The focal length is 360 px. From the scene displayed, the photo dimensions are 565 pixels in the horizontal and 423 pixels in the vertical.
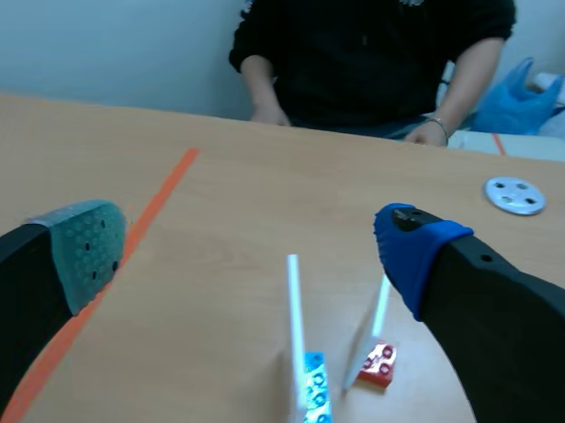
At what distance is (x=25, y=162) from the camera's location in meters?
0.548

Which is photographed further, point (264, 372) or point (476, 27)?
point (476, 27)

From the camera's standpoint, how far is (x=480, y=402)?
79mm

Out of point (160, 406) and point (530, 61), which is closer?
point (160, 406)

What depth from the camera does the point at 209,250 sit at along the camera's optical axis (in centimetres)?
43.6

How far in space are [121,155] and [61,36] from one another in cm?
56.5

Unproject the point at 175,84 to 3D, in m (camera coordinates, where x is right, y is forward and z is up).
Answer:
(-0.308, 1.032, 0.367)

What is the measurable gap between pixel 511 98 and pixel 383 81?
2.983 feet

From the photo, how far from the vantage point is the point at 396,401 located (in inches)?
12.62

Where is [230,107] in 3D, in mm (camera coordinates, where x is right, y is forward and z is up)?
(-163, 1113, 322)

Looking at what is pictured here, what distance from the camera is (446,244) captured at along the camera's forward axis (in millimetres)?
87

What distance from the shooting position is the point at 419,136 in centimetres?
68.5

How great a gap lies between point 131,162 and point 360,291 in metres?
0.388

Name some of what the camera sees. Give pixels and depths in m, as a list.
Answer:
- red block (378, 362): 0.324 m
- round grey holed disc (515, 194): 0.500 m
- small studded blue block (313, 393): 0.301 m

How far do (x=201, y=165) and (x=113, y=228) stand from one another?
0.436 meters

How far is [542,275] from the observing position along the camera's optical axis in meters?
0.412

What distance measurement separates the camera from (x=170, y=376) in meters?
0.334

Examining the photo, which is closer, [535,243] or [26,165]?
[535,243]
